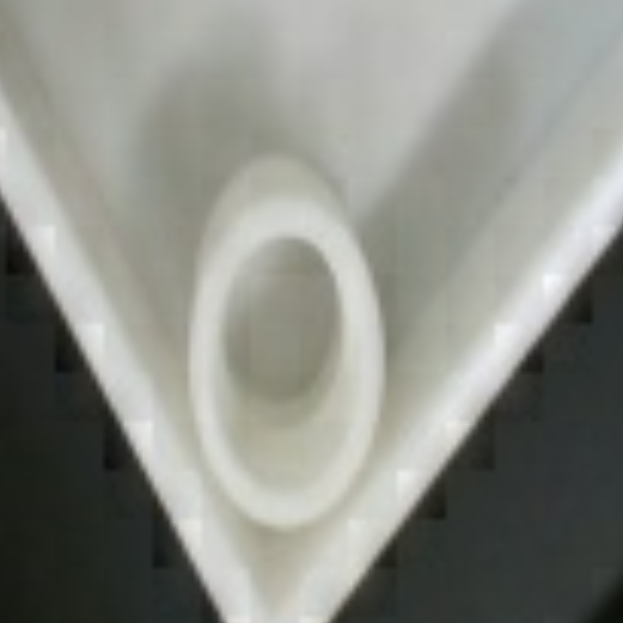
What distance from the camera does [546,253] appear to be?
160 millimetres

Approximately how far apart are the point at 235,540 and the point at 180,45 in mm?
54

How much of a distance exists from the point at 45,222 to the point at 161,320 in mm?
38

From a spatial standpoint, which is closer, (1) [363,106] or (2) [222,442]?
(2) [222,442]

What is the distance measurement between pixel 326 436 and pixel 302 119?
37 mm

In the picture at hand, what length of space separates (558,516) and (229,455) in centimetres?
7.6

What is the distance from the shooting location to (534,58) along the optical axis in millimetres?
184

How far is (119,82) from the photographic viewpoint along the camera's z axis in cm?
17.7

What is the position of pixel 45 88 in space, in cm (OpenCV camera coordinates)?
(-4.9, -2.3, 17.5)

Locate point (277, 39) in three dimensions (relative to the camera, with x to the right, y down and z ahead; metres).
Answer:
(-0.006, -0.028, 0.179)

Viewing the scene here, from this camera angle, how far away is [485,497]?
0.644 feet

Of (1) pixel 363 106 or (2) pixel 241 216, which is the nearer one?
(2) pixel 241 216

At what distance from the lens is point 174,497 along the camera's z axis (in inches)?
6.06

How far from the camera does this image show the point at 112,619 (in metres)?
0.192

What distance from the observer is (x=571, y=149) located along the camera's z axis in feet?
0.578

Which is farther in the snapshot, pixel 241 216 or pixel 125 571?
pixel 125 571

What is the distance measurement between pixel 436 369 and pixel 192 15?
0.187ft

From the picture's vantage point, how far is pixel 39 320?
0.598ft

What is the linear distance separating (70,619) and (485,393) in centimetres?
8.8

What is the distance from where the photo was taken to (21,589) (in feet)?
0.621

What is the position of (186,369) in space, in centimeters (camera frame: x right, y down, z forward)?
(-2.4, 0.6, 18.5)
